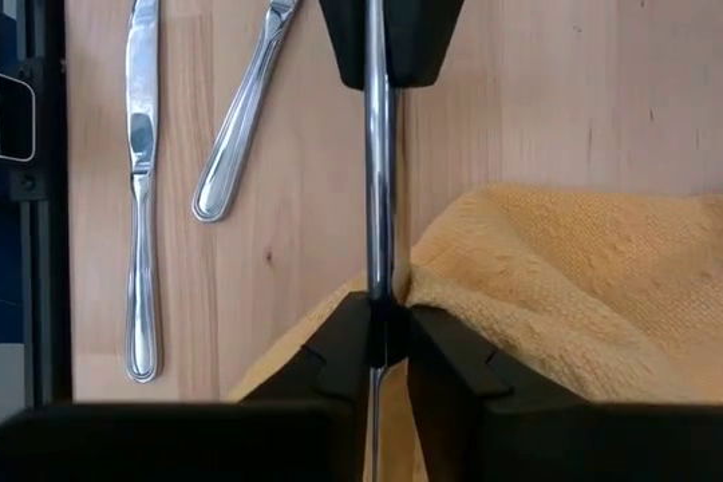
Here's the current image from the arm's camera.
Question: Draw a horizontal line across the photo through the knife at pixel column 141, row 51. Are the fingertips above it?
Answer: No.

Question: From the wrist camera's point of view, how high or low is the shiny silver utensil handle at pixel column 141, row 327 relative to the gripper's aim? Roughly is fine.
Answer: Down 7 centimeters.

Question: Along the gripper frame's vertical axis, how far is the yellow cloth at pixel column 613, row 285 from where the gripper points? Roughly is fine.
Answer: Down 2 centimeters.

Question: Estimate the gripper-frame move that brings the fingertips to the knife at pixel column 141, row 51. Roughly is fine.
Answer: Left 12 centimeters / up 7 centimeters / forward 15 centimeters.

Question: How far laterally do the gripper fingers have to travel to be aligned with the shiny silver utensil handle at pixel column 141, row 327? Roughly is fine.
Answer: Left 12 centimeters.

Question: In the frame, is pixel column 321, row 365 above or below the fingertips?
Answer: Below.

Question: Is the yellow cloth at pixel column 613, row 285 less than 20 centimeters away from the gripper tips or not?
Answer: Yes.

